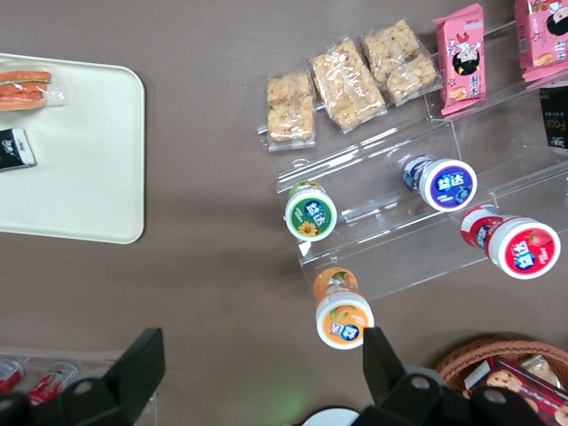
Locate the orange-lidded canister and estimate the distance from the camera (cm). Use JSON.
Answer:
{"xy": [342, 315], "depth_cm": 32.0}

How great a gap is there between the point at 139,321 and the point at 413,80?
567 mm

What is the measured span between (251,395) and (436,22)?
25.63 inches

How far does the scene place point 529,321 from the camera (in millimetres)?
575

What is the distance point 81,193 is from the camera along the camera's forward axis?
1.748 feet

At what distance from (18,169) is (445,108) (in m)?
0.634

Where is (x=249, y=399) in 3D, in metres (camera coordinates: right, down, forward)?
(-0.069, 0.340, 0.620)

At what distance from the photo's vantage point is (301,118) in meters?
0.450

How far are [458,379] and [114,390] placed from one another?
1.993 feet

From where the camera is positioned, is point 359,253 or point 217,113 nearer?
point 217,113

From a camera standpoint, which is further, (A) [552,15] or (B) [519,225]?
(A) [552,15]

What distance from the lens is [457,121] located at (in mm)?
501

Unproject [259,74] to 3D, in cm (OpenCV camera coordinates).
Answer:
(-4.1, -20.1, 49.1)

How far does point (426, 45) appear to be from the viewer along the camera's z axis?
475mm

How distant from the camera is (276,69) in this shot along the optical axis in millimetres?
489

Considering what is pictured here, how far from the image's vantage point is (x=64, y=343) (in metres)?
0.597

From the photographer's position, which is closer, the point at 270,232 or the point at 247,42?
the point at 247,42

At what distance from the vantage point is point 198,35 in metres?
0.480
